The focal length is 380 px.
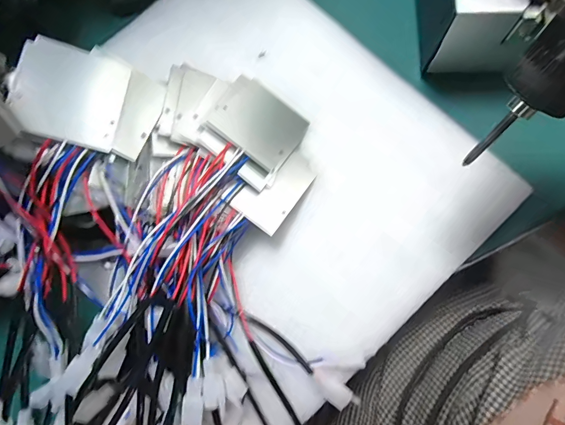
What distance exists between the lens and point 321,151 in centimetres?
32.3

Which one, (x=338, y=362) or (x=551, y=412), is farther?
(x=338, y=362)

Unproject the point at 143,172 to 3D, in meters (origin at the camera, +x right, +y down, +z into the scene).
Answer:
(-0.099, -0.029, 0.276)

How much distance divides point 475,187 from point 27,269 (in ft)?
1.110

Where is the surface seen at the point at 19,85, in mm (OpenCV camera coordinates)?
(-167, -80, 243)

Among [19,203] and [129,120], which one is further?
[129,120]

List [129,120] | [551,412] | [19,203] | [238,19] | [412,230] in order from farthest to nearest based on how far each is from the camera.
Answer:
[238,19] → [412,230] → [129,120] → [19,203] → [551,412]

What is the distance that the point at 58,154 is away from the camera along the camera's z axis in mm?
247

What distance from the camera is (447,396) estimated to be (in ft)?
0.952

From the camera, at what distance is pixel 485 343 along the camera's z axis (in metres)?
0.304

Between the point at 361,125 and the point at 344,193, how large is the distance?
0.060 meters

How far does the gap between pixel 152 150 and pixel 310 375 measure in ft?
0.648

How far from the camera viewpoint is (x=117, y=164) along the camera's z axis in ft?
0.873

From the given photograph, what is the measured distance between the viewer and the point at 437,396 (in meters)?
0.298

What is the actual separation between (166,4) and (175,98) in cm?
13.9

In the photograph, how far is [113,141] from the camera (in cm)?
25.9

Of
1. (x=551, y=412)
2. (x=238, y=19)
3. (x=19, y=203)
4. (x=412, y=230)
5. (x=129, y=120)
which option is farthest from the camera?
(x=238, y=19)

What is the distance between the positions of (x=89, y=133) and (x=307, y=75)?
0.180 meters

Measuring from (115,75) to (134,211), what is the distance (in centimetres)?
9.6

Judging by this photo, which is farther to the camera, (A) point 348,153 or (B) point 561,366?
(A) point 348,153

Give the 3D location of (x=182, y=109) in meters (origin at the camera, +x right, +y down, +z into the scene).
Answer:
(-0.076, -0.078, 0.289)

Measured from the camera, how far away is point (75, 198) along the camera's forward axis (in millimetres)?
261
